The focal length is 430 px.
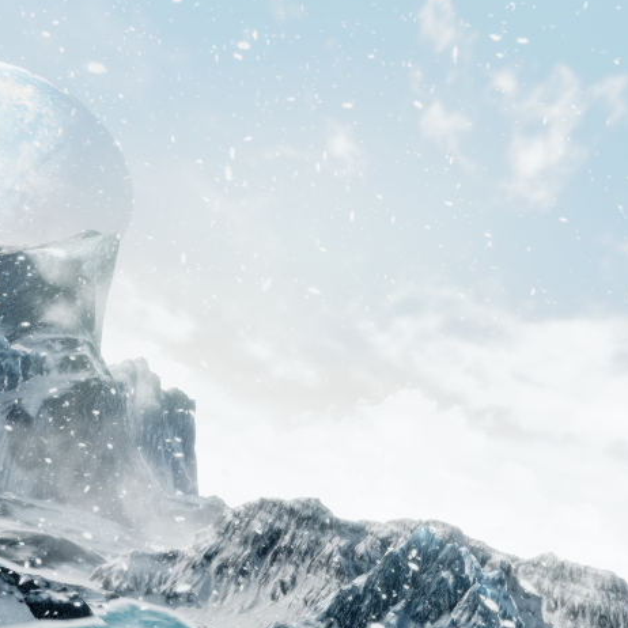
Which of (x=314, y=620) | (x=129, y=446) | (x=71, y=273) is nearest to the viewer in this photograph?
(x=314, y=620)

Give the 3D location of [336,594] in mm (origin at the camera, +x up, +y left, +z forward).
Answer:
(-9838, -812, 14342)

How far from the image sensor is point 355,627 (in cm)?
1282

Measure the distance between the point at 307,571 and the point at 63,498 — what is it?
23.0 meters

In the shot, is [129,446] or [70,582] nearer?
[70,582]

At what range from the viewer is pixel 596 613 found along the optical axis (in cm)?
1321

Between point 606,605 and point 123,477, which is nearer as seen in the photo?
point 606,605

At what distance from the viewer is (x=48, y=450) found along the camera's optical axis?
32778 mm

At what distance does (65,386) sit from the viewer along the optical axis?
38.9 m

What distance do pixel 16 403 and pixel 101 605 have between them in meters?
26.8

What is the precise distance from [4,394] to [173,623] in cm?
2837

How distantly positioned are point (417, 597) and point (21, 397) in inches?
1325

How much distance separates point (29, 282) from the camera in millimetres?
53864

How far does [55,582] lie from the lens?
1287 cm

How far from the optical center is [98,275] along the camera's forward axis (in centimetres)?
6264

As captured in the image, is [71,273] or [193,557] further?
[71,273]

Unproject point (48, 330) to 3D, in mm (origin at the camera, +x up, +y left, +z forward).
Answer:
(-2116, 27428, 47193)

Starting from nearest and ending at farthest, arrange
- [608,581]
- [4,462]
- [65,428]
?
1. [608,581]
2. [4,462]
3. [65,428]

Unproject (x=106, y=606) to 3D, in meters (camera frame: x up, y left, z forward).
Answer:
(-9.01, 6.29, 13.00)

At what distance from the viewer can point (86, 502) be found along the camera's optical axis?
32.6 metres

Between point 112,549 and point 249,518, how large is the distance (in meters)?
8.53

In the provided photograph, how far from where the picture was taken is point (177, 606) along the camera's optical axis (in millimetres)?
14913

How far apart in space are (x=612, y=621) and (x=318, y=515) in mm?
11776
